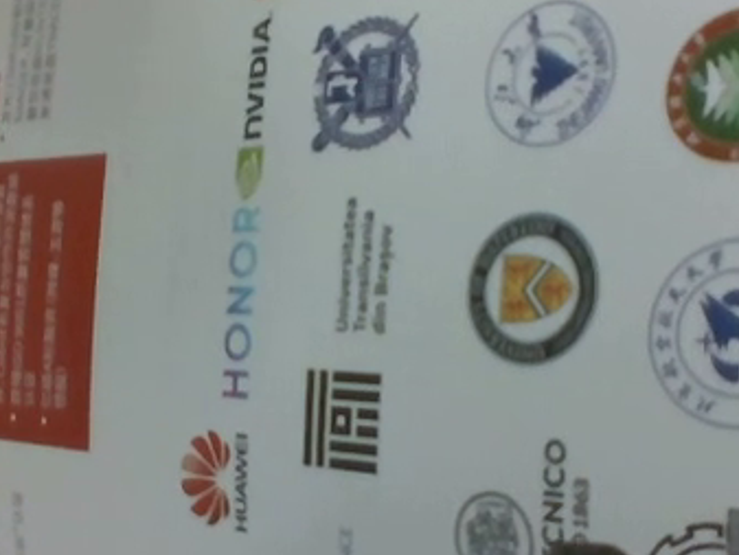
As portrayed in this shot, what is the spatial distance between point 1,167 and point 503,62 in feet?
0.329

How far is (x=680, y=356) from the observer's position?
0.458ft

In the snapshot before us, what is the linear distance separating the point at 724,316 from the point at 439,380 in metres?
0.037

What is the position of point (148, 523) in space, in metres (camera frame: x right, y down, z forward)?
(-0.033, 0.036, 0.193)

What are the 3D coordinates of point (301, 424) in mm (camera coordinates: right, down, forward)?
(-9, 19, 173)

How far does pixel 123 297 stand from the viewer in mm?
198

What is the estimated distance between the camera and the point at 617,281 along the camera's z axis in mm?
145

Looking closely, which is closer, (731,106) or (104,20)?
(731,106)

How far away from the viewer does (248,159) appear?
0.183 metres

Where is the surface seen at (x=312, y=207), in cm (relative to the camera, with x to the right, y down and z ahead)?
(-0.8, -0.9, 17.5)

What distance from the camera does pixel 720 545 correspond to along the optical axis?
13.6cm

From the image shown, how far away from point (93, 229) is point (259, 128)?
37 millimetres

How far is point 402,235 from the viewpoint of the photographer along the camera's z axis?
0.164 meters

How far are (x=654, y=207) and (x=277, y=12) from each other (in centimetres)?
6.6

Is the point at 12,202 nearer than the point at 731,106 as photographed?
No

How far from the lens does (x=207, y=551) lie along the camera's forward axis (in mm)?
185

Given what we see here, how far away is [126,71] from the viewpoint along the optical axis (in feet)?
0.663

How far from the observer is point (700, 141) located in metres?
0.141

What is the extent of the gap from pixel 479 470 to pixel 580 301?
0.024 m
